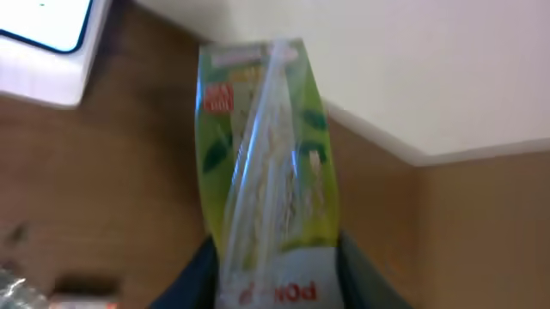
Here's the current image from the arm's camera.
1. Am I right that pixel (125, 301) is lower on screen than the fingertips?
Yes.
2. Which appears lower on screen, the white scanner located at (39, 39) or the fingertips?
The fingertips.
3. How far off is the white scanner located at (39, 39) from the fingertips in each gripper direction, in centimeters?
Left 17.9cm, up 6.3cm and forward 15.4cm.
